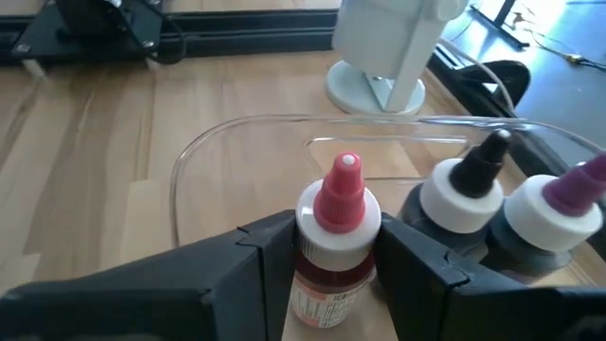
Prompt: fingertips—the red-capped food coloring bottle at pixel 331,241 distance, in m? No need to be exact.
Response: 0.02 m

